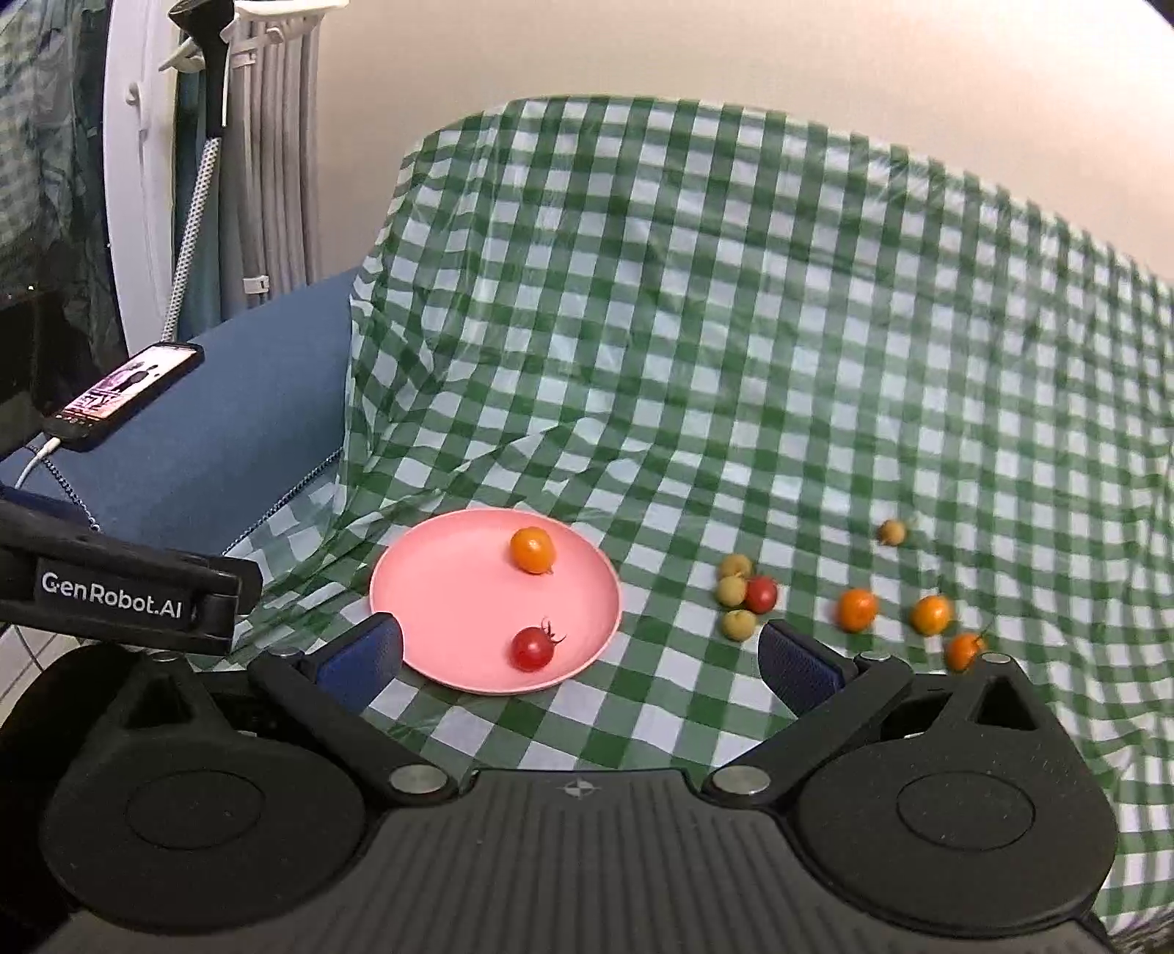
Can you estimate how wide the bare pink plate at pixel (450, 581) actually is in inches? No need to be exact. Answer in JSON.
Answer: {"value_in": 8}
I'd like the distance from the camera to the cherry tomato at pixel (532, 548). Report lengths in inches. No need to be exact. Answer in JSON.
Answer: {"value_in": 18}
